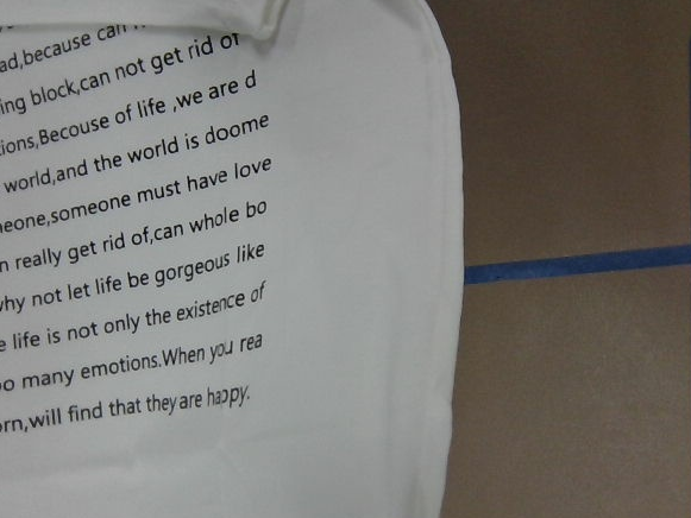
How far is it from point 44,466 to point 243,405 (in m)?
0.121

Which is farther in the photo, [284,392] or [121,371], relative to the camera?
[121,371]

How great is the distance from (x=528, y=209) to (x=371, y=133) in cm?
9.4

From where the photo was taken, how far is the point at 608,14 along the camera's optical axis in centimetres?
25.6

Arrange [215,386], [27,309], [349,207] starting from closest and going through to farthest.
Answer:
1. [349,207]
2. [215,386]
3. [27,309]

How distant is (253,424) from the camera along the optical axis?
0.870 feet

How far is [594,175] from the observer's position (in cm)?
27.4

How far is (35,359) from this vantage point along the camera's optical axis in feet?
0.977

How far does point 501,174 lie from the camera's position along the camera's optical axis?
283 millimetres

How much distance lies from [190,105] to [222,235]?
6.8cm

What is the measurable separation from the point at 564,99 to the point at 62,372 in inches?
11.60

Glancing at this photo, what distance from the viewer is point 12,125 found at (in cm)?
29.7

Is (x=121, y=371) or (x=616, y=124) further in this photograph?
(x=121, y=371)

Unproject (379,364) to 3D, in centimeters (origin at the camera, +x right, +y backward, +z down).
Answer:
(1.4, -22.5, 4.3)

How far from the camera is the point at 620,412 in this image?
0.283 meters

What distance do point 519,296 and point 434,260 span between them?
8.7cm

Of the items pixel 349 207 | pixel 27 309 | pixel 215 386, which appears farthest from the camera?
pixel 27 309

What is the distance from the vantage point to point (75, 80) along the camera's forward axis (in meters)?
0.286

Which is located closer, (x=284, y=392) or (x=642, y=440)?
(x=284, y=392)

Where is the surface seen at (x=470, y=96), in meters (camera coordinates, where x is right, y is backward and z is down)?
(0.063, -0.278, -0.082)

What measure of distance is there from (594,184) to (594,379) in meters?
0.101

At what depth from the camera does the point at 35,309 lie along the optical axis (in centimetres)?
29.8

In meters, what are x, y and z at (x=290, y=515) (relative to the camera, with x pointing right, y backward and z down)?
(-0.024, -0.244, 0.114)
